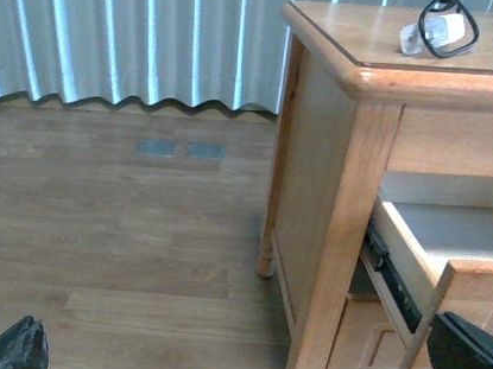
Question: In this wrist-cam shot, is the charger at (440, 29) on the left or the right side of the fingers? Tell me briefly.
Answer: To reach the charger at (440, 29), the hand has to go right.

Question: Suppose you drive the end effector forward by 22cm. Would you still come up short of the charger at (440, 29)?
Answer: yes

